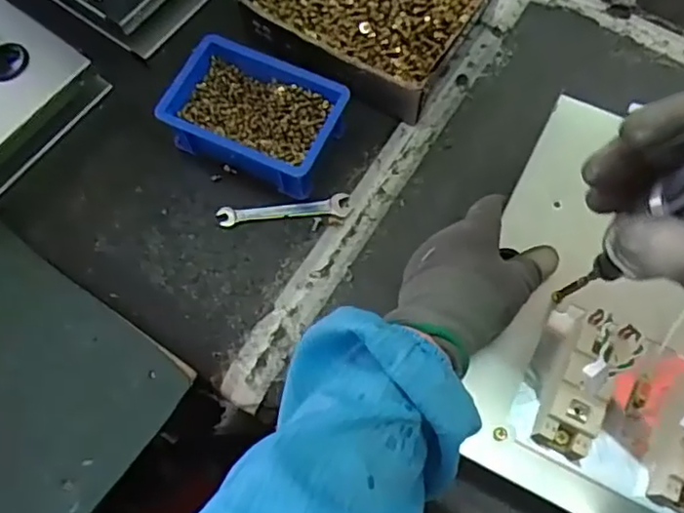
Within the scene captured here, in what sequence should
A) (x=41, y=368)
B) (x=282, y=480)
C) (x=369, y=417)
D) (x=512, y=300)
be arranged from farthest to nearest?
(x=41, y=368)
(x=512, y=300)
(x=369, y=417)
(x=282, y=480)

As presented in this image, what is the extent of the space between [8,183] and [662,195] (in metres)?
0.561

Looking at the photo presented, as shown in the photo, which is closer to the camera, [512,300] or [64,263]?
[512,300]

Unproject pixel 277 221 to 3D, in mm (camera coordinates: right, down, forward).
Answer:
(-59, -32, 563)

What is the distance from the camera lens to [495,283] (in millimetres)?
405

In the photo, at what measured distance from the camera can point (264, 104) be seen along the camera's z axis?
22.97 inches

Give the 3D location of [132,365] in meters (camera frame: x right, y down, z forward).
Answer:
(-0.176, 0.091, 0.519)

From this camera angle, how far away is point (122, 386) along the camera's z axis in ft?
1.683

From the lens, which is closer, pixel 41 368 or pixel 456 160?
pixel 41 368

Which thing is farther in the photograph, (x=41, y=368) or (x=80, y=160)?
(x=80, y=160)

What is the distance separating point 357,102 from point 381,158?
6.0 cm

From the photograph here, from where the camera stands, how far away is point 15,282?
55.2 centimetres

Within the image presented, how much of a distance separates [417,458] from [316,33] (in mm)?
415

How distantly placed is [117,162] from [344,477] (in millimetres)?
404

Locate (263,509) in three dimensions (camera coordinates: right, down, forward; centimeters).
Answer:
(-3.7, 11.9, 29.1)

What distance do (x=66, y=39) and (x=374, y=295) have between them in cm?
39.3

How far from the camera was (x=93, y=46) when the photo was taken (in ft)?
2.028

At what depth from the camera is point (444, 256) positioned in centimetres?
42.9

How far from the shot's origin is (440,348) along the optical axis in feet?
1.235

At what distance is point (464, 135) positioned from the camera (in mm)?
590

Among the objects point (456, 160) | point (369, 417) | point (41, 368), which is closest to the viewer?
point (369, 417)

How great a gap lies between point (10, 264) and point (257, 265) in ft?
0.743

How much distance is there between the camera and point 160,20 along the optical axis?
640 millimetres
